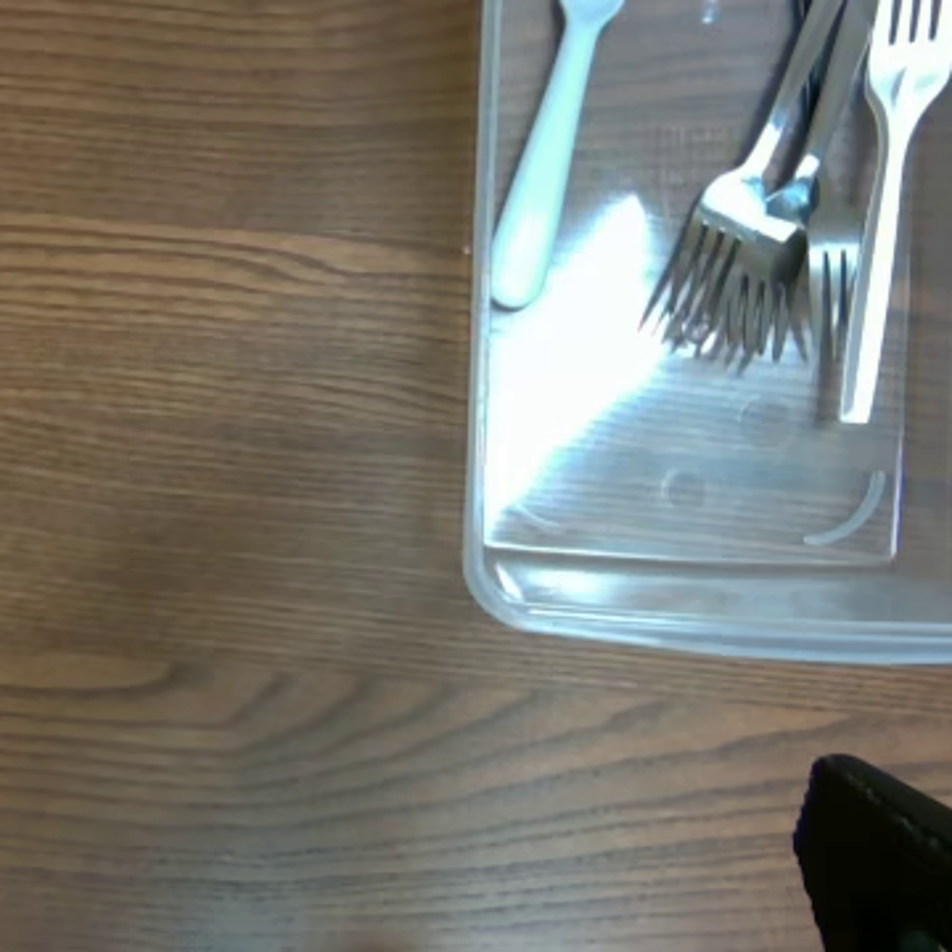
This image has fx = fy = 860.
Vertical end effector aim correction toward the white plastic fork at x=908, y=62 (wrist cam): up
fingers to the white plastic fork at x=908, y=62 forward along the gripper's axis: 27.1 centimeters
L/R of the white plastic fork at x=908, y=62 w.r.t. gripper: right
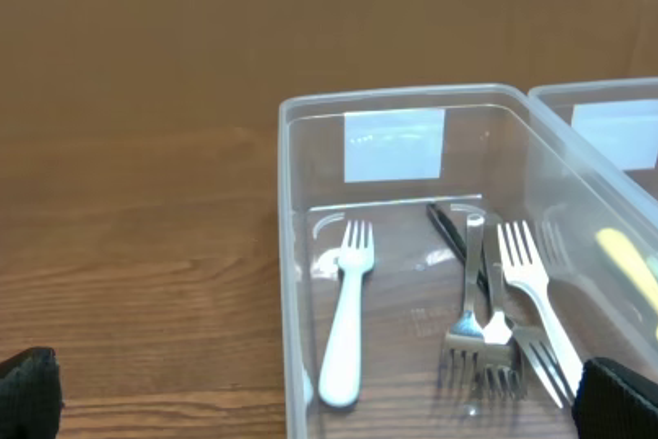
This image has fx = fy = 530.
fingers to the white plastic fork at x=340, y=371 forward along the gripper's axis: 14.9 centimeters
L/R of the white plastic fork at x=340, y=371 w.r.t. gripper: right
